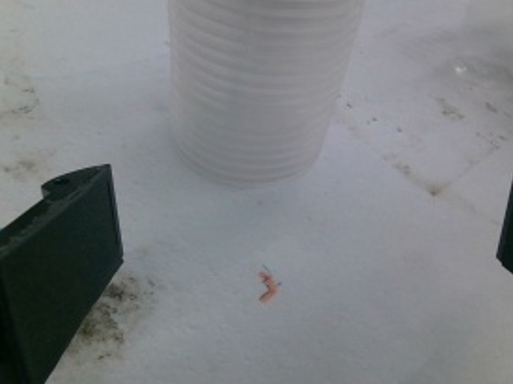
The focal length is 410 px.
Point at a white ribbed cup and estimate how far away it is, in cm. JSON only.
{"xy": [265, 8], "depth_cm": 12.3}
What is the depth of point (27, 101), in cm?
18.9
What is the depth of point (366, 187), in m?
0.178
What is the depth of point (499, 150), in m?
0.214
